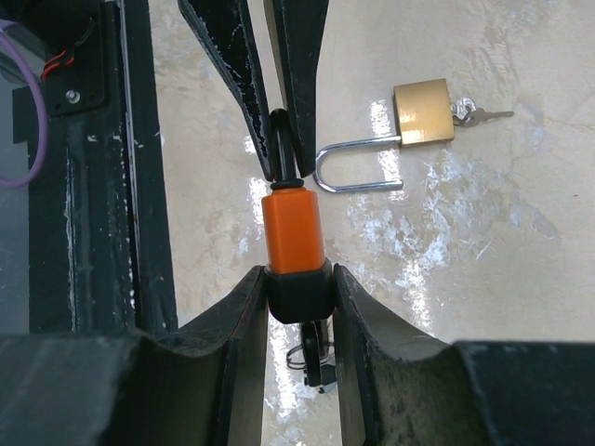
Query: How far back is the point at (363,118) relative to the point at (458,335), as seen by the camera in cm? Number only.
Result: 4.5
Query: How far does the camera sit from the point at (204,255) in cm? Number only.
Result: 34.4
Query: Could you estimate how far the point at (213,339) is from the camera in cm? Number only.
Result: 7.4
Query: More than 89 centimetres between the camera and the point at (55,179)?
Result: no
